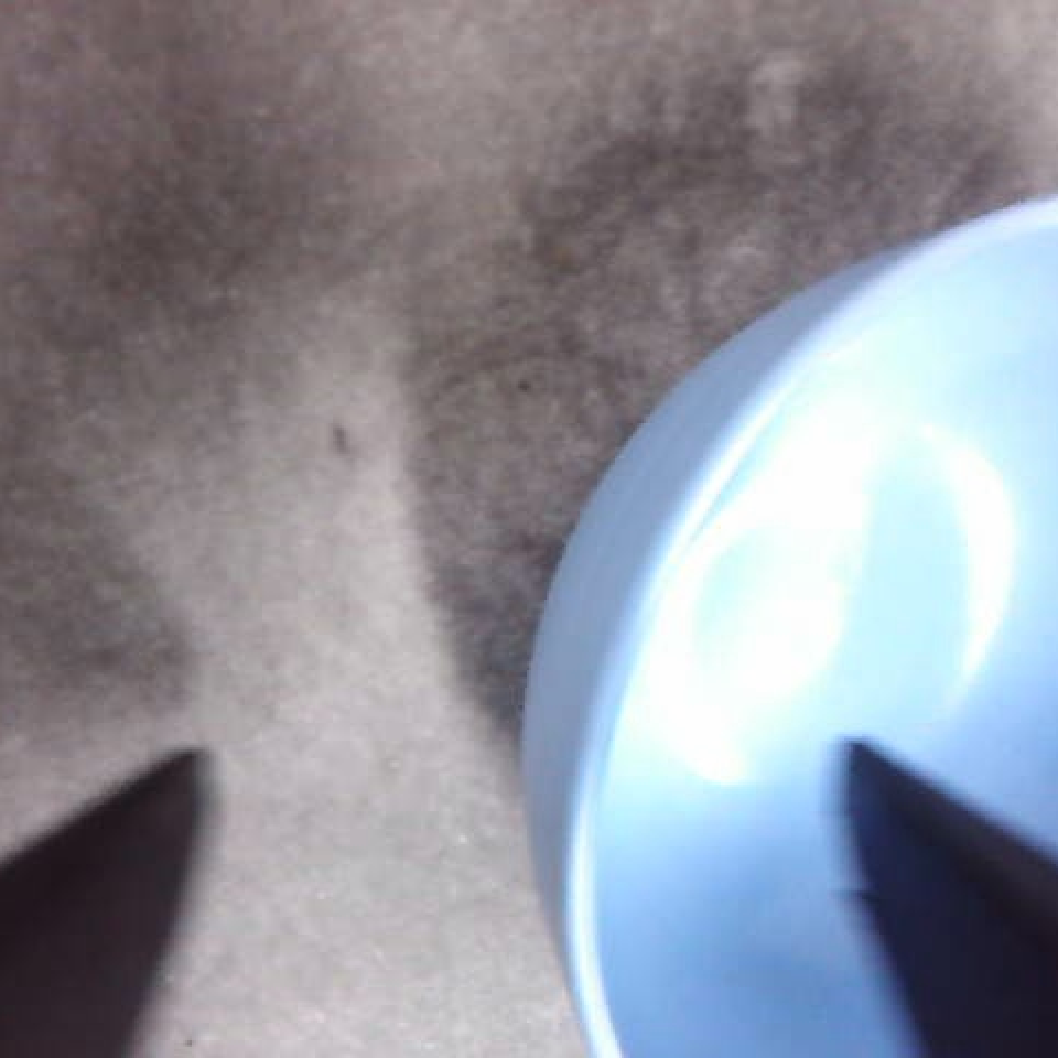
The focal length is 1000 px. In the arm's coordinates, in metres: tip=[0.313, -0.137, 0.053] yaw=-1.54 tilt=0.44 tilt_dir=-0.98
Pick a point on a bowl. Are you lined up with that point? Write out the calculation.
Bowl: pixel (907, 620)
Where the gripper would land: (533, 770)
Offset right in the image ≈ 0.082 m
Offset up in the image ≈ 0.006 m
Image right, in the arm's axes = (cos(yaw), sin(yaw)) = (cos(-1.54), sin(-1.54)) = (0.031, -1.000)
Image up, in the arm's axes = (-sin(yaw), cos(yaw)) = (1.000, 0.031)
Move = offset right × image right + offset up × image up = 0.082 × (0.031, -1.000) + 0.006 × (1.000, 0.031) = (0.009, -0.082) m
New position = tip + move = (0.313, -0.137) + (0.009, -0.082) = (0.322, -0.219) m
Distance to move = √(0.009² + (-0.082)²) = 0.082 m
Lined up (within 0.02 m)? 0.082 ≥ 0.02, so no
